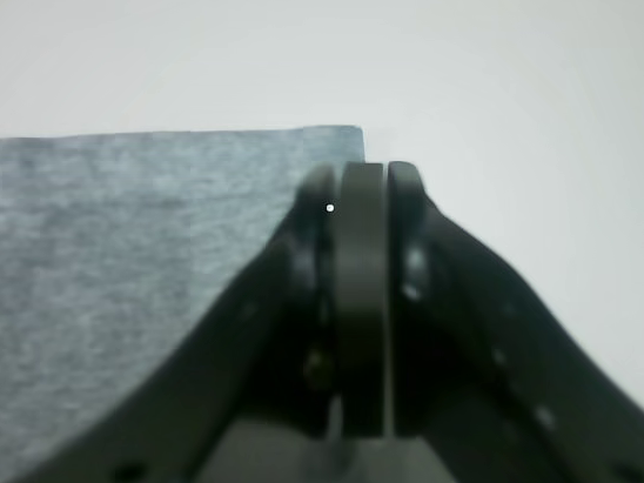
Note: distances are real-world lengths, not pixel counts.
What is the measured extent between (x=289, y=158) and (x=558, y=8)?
0.104 m

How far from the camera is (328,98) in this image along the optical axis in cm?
21.1

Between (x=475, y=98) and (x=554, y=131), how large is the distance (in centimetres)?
2.8

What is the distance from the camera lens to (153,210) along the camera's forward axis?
0.691 ft

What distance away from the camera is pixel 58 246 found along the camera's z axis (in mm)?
212

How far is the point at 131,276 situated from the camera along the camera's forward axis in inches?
8.22

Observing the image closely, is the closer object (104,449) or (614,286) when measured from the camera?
(104,449)

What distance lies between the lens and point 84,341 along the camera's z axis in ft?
0.683

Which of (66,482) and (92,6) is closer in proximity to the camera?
(66,482)

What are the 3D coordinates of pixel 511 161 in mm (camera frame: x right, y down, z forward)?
(63, -26, 205)

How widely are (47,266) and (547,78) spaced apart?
0.170m

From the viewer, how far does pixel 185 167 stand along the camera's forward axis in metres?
0.211

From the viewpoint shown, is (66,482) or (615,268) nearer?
(66,482)

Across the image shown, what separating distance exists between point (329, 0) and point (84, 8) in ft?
0.256

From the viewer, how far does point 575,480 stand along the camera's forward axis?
0.054m

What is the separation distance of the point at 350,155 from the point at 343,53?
35 millimetres

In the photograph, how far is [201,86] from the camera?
0.214 m

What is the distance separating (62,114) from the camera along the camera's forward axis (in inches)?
8.48

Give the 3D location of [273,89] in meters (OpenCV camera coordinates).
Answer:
(-0.015, -0.049, 0.212)

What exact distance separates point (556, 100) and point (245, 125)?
102mm

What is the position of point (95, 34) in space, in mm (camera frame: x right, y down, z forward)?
(-70, -66, 218)
